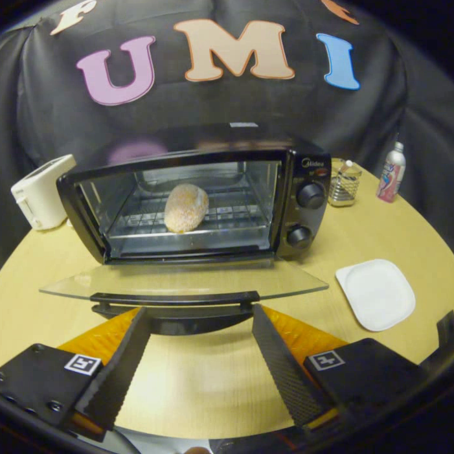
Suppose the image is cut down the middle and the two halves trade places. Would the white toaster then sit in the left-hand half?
no
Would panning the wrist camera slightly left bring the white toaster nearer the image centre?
yes
